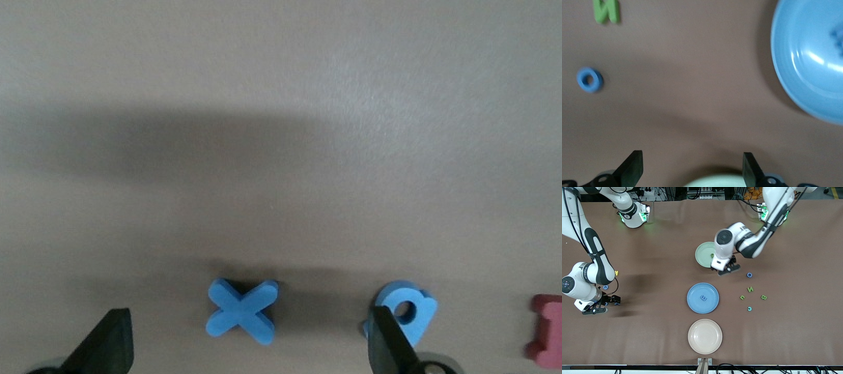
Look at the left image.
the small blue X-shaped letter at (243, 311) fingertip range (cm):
3
